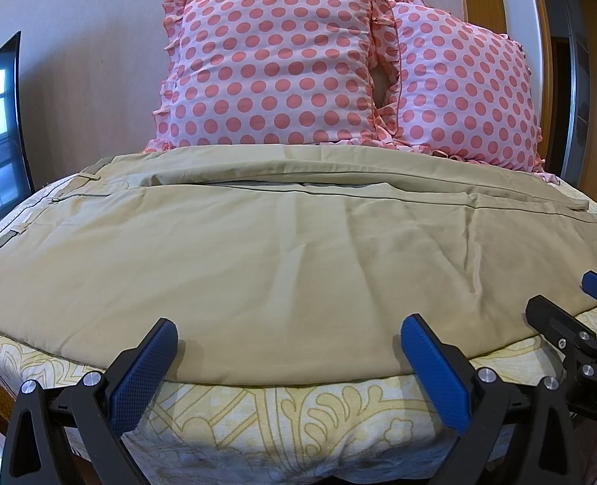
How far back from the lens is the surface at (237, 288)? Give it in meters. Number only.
0.145
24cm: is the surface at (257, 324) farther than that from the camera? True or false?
False
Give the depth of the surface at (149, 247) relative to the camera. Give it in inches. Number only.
6.9
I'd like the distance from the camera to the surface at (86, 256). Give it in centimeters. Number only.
15.9
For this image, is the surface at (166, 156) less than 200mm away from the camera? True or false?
False
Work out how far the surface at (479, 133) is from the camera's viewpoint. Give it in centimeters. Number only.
41.8
